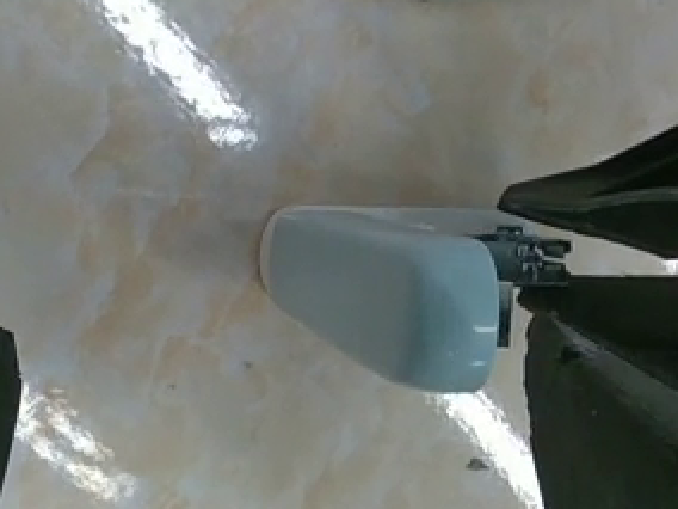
The spot at pixel [340, 457]: more than 20 centimeters from the lens or not? (yes/no)
yes
Can you tell me which is farther away, the spot at pixel [442, 20] or the spot at pixel [464, 342]?
the spot at pixel [442, 20]
Give me the depth of the spot at pixel [309, 359]. (in centimetres)
28.7 centimeters
What distance is there between the spot at pixel [309, 359] and the spot at pixel [340, 457], in centimetres?
3.5 centimeters
Find the depth of the spot at pixel [282, 271]. (in centimetres)
25.2 centimeters
Work out how far the spot at pixel [330, 235] is from the camera's viewpoint. (in centimetres)
22.1 centimeters
Estimate, in the real 3D scene, the distance from the spot at pixel [282, 271] to the spot at pixel [476, 170]. (in centimetres)
9.4 centimeters
